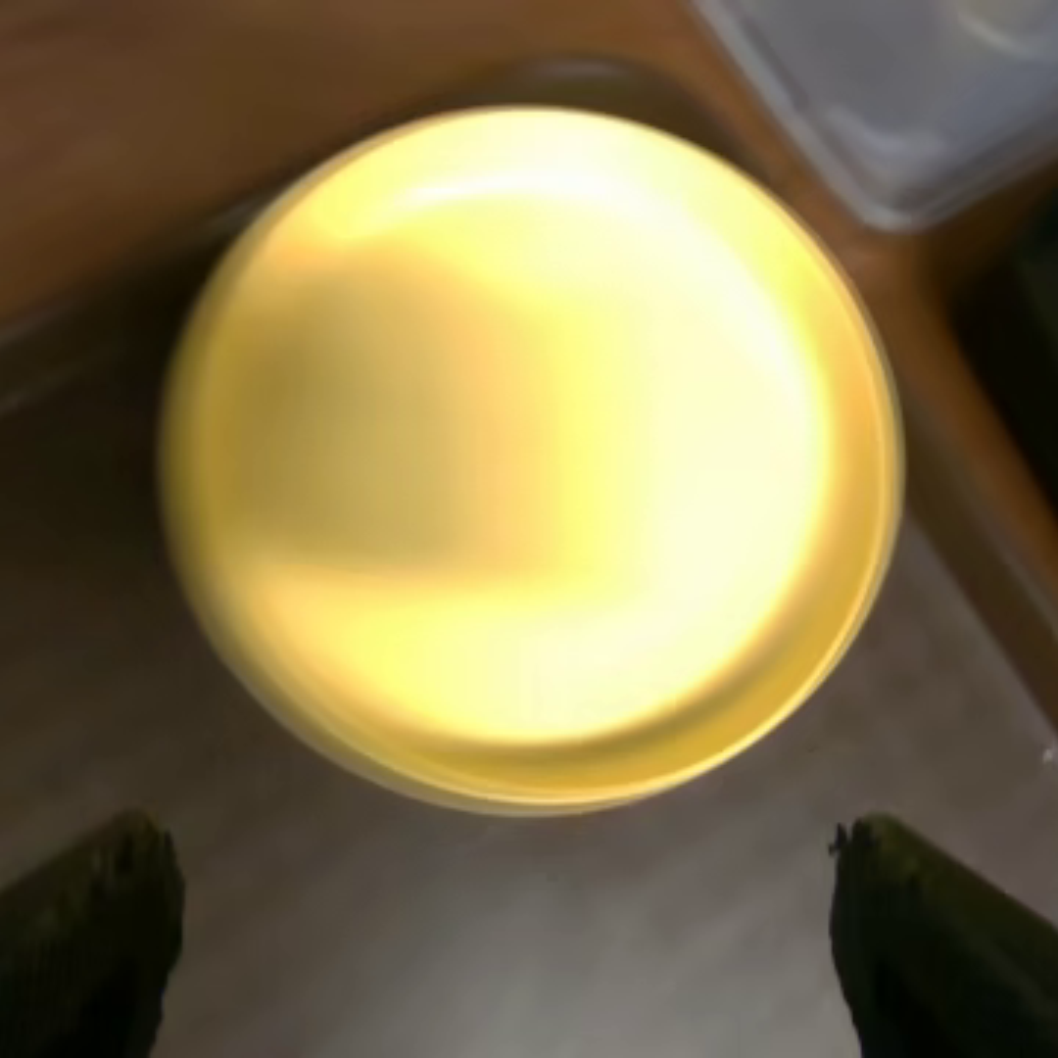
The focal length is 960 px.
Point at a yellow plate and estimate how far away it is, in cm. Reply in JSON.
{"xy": [530, 415], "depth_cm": 26.3}
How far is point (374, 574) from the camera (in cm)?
25.1
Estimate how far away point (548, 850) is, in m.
0.246
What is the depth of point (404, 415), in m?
0.260
